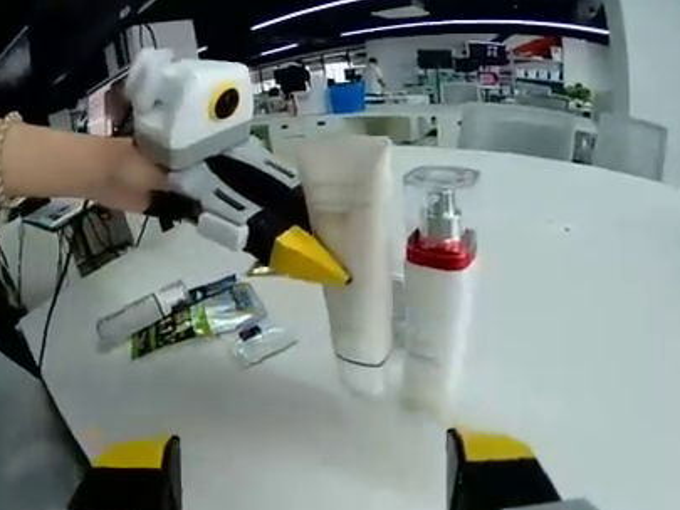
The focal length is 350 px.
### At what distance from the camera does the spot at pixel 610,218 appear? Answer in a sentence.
Relative to the camera, the spot at pixel 610,218 sits at a depth of 50.0cm.

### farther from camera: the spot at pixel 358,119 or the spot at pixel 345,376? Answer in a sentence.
Comparing how far the spot at pixel 358,119 and the spot at pixel 345,376 are from the camera, the farther is the spot at pixel 358,119.

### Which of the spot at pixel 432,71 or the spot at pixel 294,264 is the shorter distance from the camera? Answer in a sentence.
Of the spot at pixel 432,71 and the spot at pixel 294,264, the shallower in depth is the spot at pixel 294,264.

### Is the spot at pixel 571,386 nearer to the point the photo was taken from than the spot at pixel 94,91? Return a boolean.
true

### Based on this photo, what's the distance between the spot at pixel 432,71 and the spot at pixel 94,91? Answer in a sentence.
Measured point to point, the spot at pixel 432,71 and the spot at pixel 94,91 are 526.8cm apart.

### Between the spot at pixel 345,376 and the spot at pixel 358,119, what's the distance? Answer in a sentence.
A string stretched from the spot at pixel 345,376 to the spot at pixel 358,119 would measure 286.5cm.

